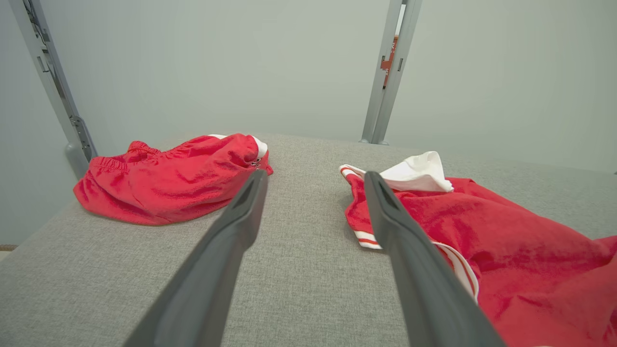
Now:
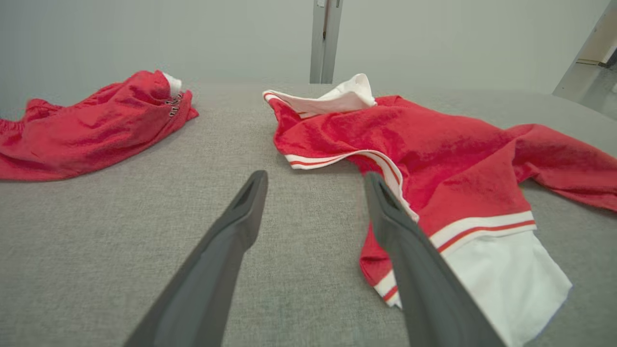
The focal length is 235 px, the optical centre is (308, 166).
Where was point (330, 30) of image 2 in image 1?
[389, 89]
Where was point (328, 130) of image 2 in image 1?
hidden
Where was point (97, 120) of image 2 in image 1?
[195, 176]
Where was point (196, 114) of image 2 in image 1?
[271, 172]
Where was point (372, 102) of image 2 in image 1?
[448, 188]
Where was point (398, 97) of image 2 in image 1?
[471, 181]
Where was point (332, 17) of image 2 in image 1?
[392, 78]
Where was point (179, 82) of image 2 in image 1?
[265, 146]
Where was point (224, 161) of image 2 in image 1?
[297, 228]
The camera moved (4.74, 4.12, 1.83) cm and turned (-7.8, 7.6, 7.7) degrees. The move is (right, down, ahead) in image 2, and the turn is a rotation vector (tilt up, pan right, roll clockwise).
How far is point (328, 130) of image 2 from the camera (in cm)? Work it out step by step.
Match in image 1: hidden, so can't triangulate
Estimated depth: about 24.3 cm
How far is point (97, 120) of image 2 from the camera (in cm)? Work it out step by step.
Match in image 1: (195, 176)
Lens distortion: too large to triangulate
Estimated depth: about 21.8 cm
